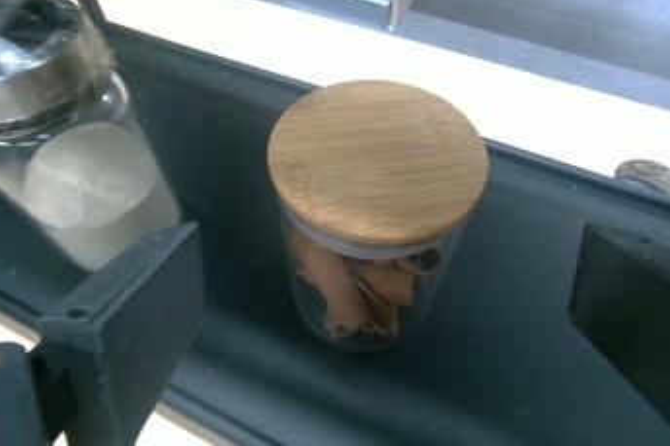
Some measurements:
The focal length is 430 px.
- Do you know how wide the wooden lid is? Report lengths in cm. Format: JSON
- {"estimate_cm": 6.6}
